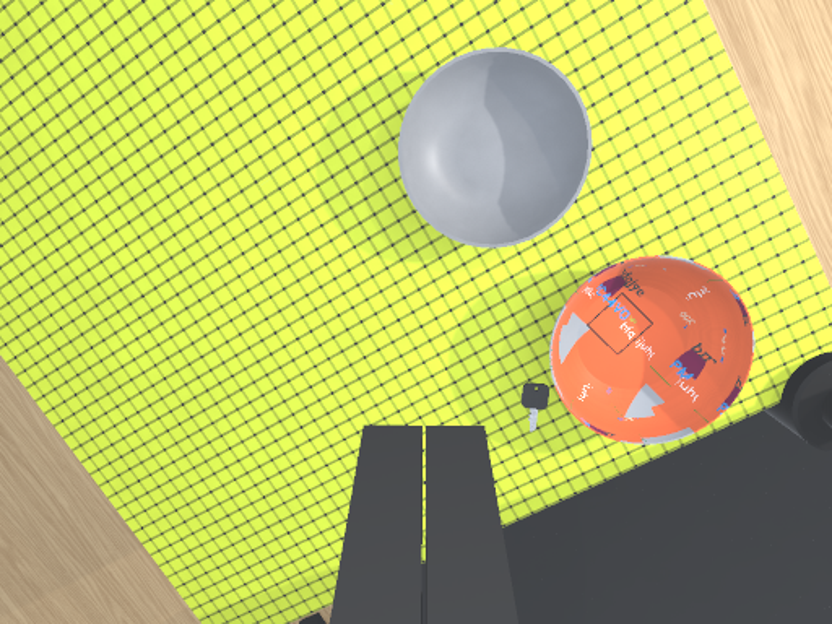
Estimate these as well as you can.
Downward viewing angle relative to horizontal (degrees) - 76°
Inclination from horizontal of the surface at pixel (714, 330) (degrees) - 49°
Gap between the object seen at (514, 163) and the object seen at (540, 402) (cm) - 14 cm
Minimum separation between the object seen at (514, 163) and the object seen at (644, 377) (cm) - 5 cm
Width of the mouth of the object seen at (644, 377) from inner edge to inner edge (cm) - 16 cm
